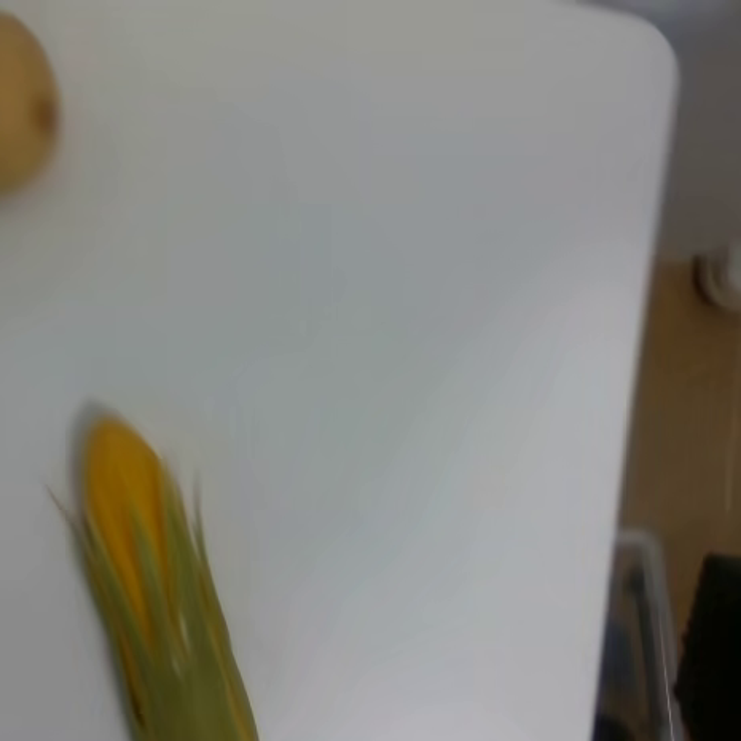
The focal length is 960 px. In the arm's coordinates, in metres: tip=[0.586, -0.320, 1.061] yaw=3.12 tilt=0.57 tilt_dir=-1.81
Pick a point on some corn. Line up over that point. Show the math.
Corn: pixel (158, 604)
Where the gripper would land: (185, 572)
Error right in the image ≈ -0.011 m
Error up in the image ≈ -0.012 m
Image right, in the arm's axes = (cos(yaw), sin(yaw)) = (cos(3.12), sin(3.12)) = (-1.000, 0.022)
Image up, in the arm's axes = (-sin(yaw), cos(yaw)) = (-0.022, -1.000)
Move = error right × image right + error up × image up = -0.011 × (-1.000, 0.022) + (-0.012) × (-0.022, -1.000) = (0.011, 0.012) m
New position = tip + move = (0.586, -0.320) + (0.011, 0.012) = (0.597, -0.308) m
Distance to move = √(0.011² + 0.012²) = 0.016 m
Lined up before moving (within 0.02 m)? 0.016 < 0.02, so yes
